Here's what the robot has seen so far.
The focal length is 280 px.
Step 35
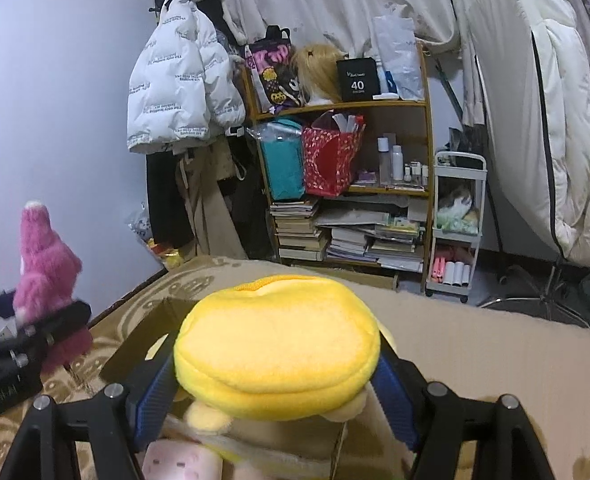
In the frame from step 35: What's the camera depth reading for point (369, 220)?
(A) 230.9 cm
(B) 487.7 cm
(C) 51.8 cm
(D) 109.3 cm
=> D
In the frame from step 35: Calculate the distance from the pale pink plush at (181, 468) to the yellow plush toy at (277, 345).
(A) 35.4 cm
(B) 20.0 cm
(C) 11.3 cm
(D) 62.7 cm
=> B
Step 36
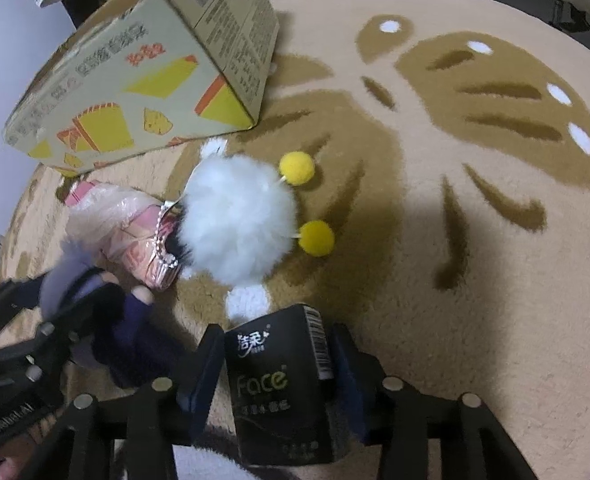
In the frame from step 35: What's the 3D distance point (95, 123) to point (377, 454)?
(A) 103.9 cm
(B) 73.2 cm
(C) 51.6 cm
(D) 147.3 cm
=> D
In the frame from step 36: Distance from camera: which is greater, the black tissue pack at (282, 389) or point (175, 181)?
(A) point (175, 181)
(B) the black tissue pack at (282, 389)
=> A
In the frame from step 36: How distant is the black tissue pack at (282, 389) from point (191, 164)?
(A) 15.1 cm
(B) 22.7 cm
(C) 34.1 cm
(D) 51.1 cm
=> A
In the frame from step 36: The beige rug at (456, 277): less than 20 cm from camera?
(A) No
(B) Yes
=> B
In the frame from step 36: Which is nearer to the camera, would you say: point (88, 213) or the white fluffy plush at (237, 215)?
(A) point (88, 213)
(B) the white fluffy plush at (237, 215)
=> B
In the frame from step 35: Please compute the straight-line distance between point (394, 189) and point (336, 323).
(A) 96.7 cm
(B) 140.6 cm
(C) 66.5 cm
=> A
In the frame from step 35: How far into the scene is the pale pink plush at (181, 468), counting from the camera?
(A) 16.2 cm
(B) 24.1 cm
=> A
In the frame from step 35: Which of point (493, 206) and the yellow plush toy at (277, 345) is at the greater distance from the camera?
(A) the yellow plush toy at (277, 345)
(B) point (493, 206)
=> B
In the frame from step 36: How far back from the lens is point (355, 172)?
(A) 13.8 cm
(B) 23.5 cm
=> A
